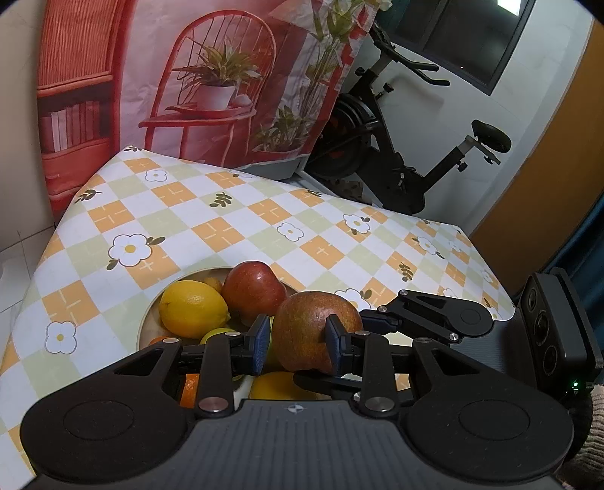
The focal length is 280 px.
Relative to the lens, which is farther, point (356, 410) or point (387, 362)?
point (387, 362)

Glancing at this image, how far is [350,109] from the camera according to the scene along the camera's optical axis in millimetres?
1279

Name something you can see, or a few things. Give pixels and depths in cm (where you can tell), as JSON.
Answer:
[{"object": "checked flower cloth", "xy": [227, 234], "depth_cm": 37.7}, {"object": "bowl", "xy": [149, 317], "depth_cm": 22.7}, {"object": "red apple", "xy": [253, 294], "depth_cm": 25.4}, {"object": "exercise bike", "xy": [396, 151]}, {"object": "lemon", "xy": [193, 309], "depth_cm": 22.2}]

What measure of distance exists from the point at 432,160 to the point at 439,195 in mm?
210

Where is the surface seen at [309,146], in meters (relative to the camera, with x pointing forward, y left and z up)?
(1.379, -0.067, 0.556)

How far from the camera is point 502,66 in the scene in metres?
0.970

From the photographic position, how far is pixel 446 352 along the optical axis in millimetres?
84

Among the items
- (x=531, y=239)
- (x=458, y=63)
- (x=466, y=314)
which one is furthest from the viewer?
(x=458, y=63)

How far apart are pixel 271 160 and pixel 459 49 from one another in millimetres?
1316

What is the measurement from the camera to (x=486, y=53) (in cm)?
100.8

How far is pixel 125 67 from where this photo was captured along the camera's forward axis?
44.5 centimetres

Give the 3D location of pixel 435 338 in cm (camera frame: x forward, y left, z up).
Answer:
(18.0, -10.1, -6.1)

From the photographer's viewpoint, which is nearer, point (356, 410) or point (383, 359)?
point (356, 410)

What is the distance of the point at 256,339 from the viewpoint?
0.113 metres

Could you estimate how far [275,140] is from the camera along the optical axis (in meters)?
1.128

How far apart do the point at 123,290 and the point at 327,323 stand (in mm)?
232

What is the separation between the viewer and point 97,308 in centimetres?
23.0

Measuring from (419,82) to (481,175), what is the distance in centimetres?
62.3
